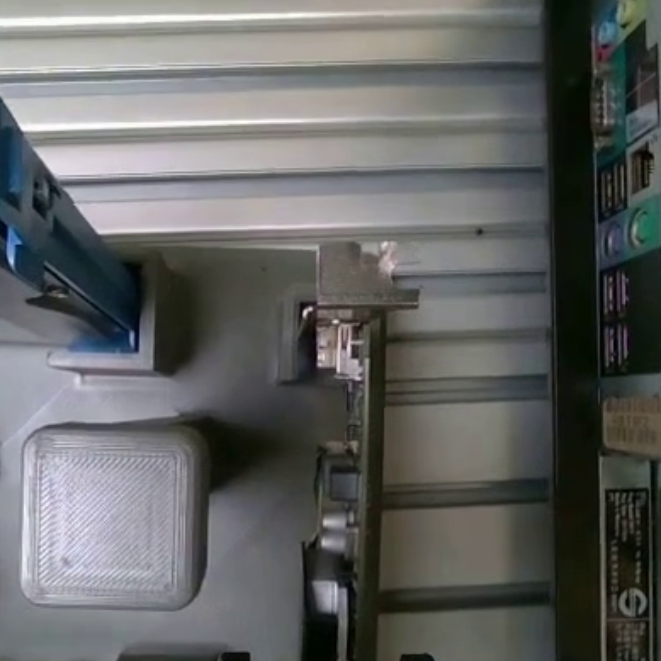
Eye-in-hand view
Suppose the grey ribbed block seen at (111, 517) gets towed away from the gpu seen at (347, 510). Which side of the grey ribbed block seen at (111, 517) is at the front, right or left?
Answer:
left
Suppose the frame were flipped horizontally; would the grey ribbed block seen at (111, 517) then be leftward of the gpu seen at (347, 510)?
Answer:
no
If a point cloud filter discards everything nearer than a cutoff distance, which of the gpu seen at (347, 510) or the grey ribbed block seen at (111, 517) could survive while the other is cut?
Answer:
the gpu
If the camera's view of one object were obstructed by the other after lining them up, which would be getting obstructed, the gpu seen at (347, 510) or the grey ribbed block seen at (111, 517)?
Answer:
the gpu
